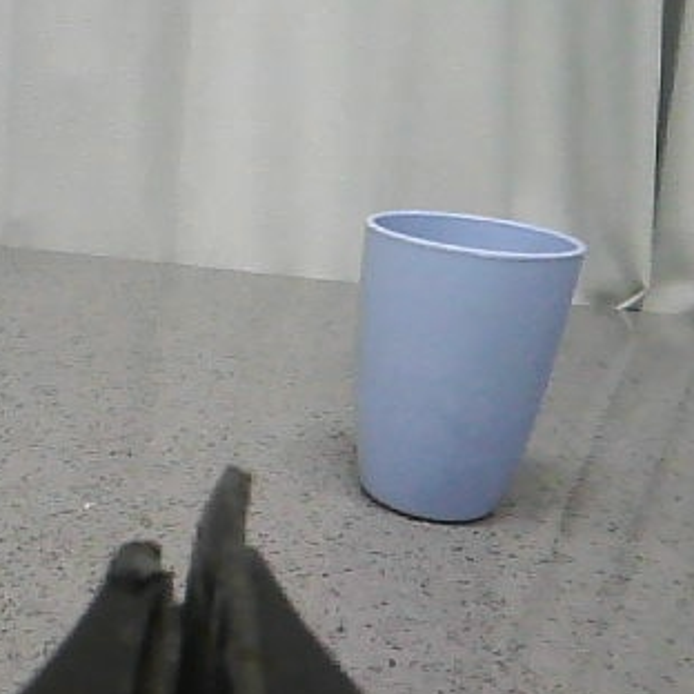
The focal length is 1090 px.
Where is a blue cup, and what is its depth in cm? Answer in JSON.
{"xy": [466, 359], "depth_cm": 37.8}
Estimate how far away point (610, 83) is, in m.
0.737
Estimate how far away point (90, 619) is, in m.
0.102
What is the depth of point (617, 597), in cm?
36.7
